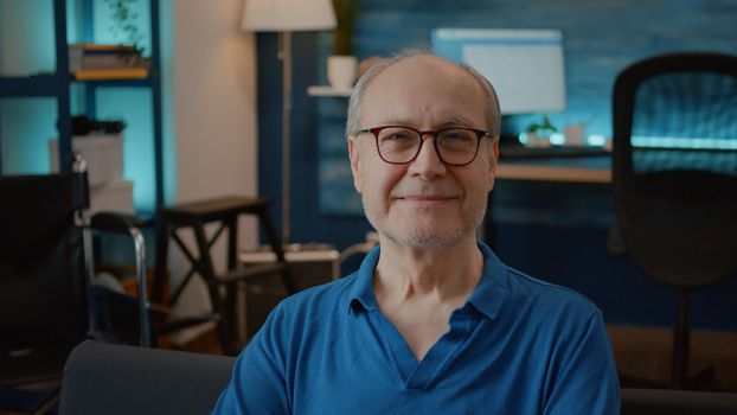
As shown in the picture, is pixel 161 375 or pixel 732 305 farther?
pixel 732 305

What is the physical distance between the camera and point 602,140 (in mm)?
4516

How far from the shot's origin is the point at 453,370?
1459 mm

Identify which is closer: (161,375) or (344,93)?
(161,375)

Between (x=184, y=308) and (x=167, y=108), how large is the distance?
81cm

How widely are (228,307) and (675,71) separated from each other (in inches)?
79.8

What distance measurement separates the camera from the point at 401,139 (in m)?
1.55

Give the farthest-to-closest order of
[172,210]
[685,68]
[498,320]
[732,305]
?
[732,305], [172,210], [685,68], [498,320]

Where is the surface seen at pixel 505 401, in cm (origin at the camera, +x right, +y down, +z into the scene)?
(18, 26, 143)

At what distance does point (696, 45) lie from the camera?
4.43 m

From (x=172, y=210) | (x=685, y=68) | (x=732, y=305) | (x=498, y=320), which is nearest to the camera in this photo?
(x=498, y=320)

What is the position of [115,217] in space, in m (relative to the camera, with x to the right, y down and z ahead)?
(-0.75, 0.03, 3.20)

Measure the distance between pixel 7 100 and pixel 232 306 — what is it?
121 centimetres

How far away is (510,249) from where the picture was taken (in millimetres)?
4789

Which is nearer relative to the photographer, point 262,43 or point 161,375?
point 161,375

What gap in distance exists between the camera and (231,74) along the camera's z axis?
4.77m

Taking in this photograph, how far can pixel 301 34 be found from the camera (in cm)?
495

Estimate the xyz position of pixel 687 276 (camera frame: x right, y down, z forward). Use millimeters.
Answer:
(941, 204, 3203)

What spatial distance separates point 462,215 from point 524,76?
120 inches

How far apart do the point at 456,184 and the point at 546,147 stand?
2803mm

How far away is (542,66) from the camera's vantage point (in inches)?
178

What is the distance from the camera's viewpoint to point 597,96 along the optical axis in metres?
4.59

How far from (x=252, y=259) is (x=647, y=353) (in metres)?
1.66
